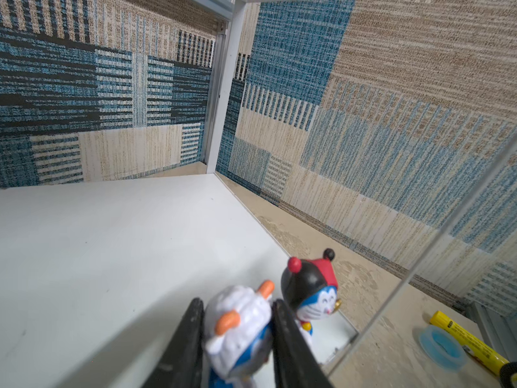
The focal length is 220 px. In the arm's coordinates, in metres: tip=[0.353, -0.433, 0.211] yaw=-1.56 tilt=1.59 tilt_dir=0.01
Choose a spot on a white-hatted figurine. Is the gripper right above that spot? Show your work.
White-hatted figurine: at (237, 322)
Spot straight below the gripper: (241, 312)
Offset right in the image ≈ -0.004 m
Offset up in the image ≈ -0.014 m
Image right, in the arm's axes = (cos(yaw), sin(yaw)) = (cos(-1.56), sin(-1.56)) = (0.011, -1.000)
Image up, in the arm's axes = (-sin(yaw), cos(yaw)) = (1.000, 0.011)
Move = offset right * image right + offset up * image up = -0.004 * (0.011, -1.000) + (-0.014) * (1.000, 0.011) = (-0.014, 0.004) m
New position = tip + move = (0.353, -0.433) + (-0.014, 0.004) = (0.339, -0.429) m
Distance to move = sqrt((-0.014)^2 + 0.004^2) = 0.015 m
Lined up (within 0.02 m)? 0.015 < 0.02, so yes
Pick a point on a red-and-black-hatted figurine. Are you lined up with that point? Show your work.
Red-and-black-hatted figurine: at (310, 288)
Spot straight below the gripper: (241, 312)
Offset right in the image ≈ 0.031 m
Offset up in the image ≈ 0.010 m
Image right, in the arm's axes = (cos(yaw), sin(yaw)) = (cos(-1.56), sin(-1.56)) = (0.011, -1.000)
Image up, in the arm's axes = (-sin(yaw), cos(yaw)) = (1.000, 0.011)
Move = offset right * image right + offset up * image up = 0.031 * (0.011, -1.000) + 0.010 * (1.000, 0.011) = (0.010, -0.031) m
New position = tip + move = (0.353, -0.433) + (0.010, -0.031) = (0.363, -0.464) m
Distance to move = sqrt(0.010^2 + (-0.031)^2) = 0.033 m
Lined up (within 0.02 m)? 0.033 >= 0.02, so no
